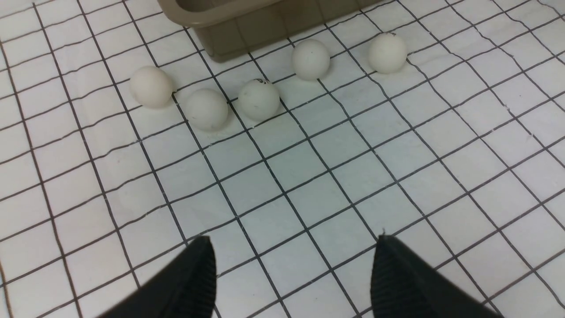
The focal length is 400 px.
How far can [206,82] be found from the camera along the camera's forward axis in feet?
1.374

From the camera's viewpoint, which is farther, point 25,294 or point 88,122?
point 88,122

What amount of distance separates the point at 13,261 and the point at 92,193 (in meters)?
0.080

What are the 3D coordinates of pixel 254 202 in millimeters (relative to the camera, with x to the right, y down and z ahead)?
(-27, 33, 354)

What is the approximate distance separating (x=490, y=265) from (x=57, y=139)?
1.332ft

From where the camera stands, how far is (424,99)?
40.5cm

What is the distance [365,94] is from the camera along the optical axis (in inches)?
16.08

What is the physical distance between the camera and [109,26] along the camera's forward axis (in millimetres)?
459

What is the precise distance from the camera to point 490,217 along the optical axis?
1.140 feet

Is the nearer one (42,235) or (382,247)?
(382,247)

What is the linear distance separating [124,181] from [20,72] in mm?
188

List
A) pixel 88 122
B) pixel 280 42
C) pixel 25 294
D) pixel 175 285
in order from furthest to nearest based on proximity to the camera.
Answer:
pixel 280 42
pixel 88 122
pixel 25 294
pixel 175 285

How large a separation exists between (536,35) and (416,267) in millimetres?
466

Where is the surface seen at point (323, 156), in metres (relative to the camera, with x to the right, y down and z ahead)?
(0.037, -0.007, 0.375)

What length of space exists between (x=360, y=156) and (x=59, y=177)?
27.9 cm

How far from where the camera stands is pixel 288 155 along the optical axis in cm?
37.6

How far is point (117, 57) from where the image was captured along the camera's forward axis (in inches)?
17.18

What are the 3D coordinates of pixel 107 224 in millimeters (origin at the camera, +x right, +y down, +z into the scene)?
(-152, 52, 344)

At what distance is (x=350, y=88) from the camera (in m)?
0.413

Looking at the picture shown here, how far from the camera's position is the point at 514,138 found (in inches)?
15.14

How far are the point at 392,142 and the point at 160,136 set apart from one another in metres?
0.224

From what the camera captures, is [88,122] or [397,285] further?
[88,122]

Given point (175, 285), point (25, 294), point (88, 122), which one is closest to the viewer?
point (175, 285)
